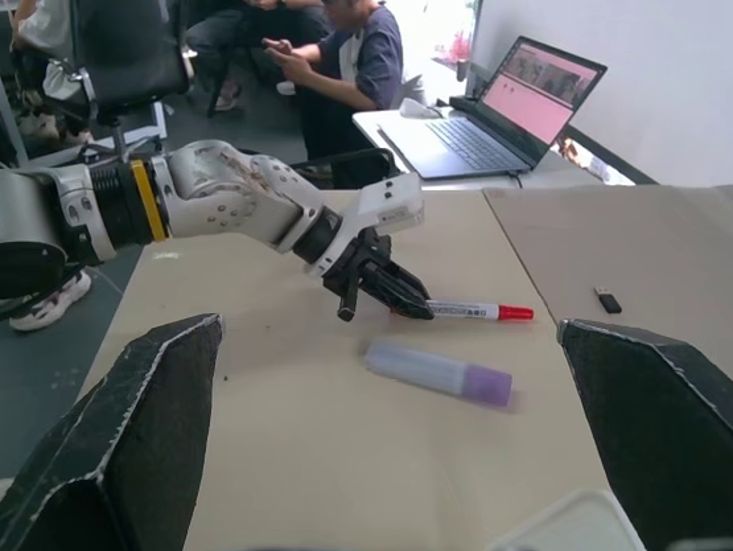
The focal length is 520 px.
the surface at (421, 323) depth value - 17.9 inches
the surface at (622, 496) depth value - 3.3 inches
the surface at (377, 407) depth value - 14.9 inches
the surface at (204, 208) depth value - 14.0 inches
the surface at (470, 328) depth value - 17.9 inches
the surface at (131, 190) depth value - 13.2 inches
